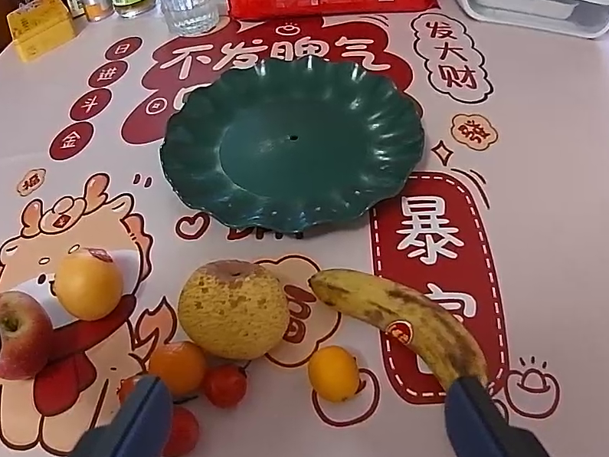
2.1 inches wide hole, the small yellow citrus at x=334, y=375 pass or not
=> Yes
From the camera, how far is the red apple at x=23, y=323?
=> ~11 inches
